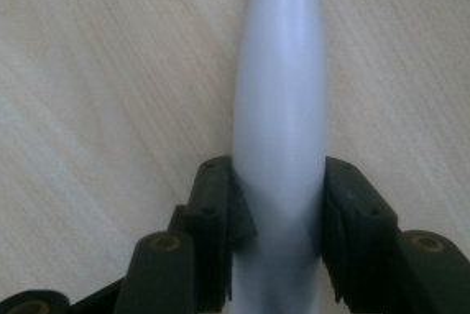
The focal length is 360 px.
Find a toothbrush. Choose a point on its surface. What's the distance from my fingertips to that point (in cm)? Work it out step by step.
Where the fingertips would meet: at (268, 188), depth ≈ 11.2 cm
Toothbrush: at (278, 152), depth ≈ 8.5 cm
Ahead = object depth − fingertip depth = 8.5 − 11.2 = -2.7 cm
Right of the fingertips ≈ 0.0 cm
Down from the fingertips ≈ -1.1 cm
Straight-line distance = √(ahead² + right² + down²) = √((-2.7)² + 0.0² + (-1.1)²) = 2.9 cm
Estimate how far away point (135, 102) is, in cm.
11.0
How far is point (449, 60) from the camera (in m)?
0.109
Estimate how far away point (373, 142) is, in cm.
11.3
